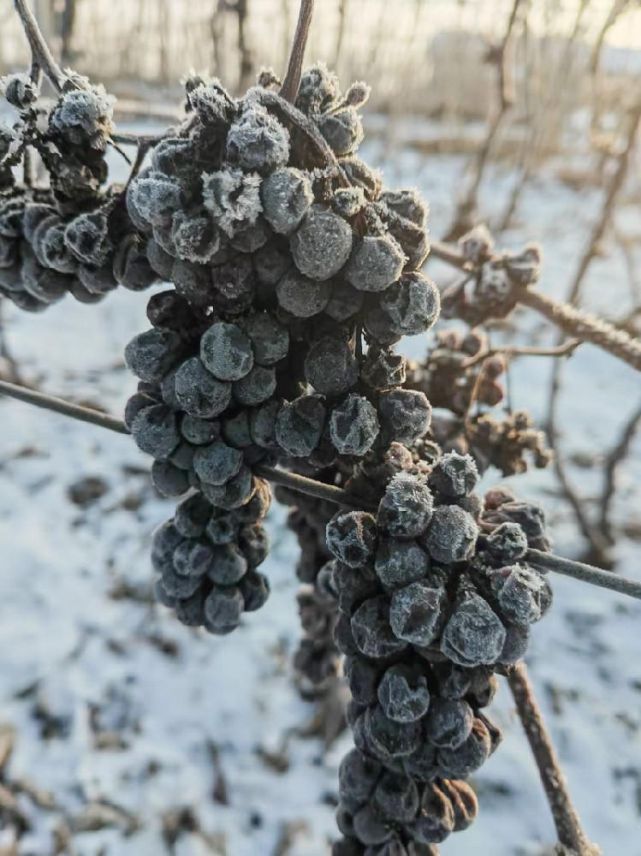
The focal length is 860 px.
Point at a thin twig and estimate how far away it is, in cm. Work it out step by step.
Location: (523, 352)
Edge pixels: (463, 363), (580, 343)
Apparent span = sqrt((580 - 463)^2 + (363 - 343)^2) = 119 px
Actual span: about 3.2 cm
Depth = focal length * actual span / apparent span = 860 * 3.2 / 119 = 23.1 cm
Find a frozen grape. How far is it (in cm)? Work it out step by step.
Location: (321, 244)
Edge pixels: (314, 279), (329, 211)
Apparent span = sqrt((329 - 314)^2 + (279 - 211)^2) = 70 px
Actual span: about 1.3 cm
Depth = focal length * actual span / apparent span = 860 * 1.3 / 70 = 16.0 cm
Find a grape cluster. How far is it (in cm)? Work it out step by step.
Location: (275, 293)
Edge pixels: (305, 74), (335, 661)
Apparent span = sqrt((335 - 305)^2 + (661 - 74)^2) = 588 px
Actual span: about 11.3 cm
Depth = focal length * actual span / apparent span = 860 * 11.3 / 588 = 16.5 cm
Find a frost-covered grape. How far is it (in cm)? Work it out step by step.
Location: (473, 633)
Edge pixels: (470, 665), (477, 594)
Apparent span = sqrt((477 - 470)^2 + (665 - 594)^2) = 71 px
Actual span: about 1.4 cm
Depth = focal length * actual span / apparent span = 860 * 1.4 / 71 = 17.0 cm
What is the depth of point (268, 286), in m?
0.17
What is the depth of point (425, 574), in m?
0.17
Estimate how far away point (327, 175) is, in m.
0.16
